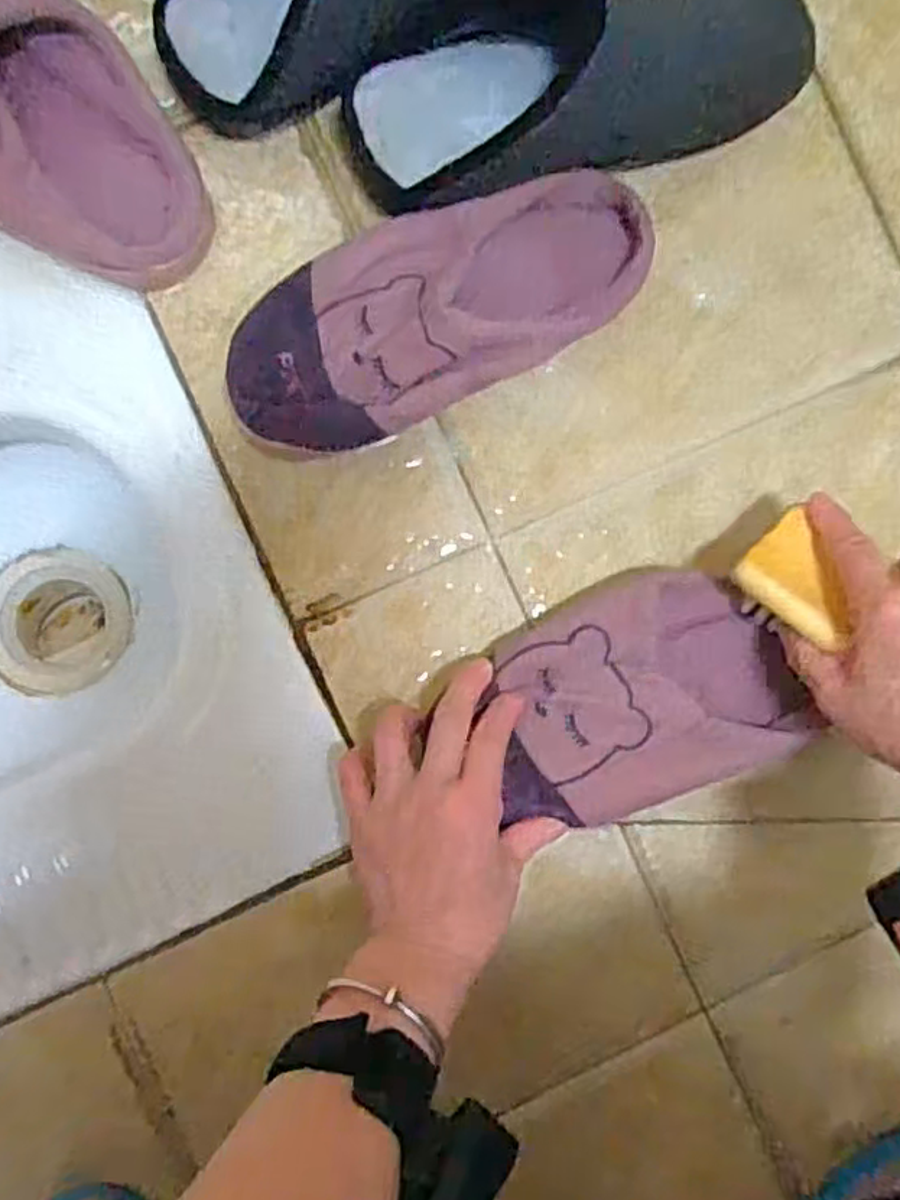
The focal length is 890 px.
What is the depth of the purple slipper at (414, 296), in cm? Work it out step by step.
Edges: (230, 407), (646, 208)
Actual span across the line of sight ≈ 25.3 cm
Span in the image = √((646 − 230)² + (407 − 208)²) = 461 px
Depth = focal length × actual span ÷ span in the image = 890 × 25.3 ÷ 461 = 48.8 cm
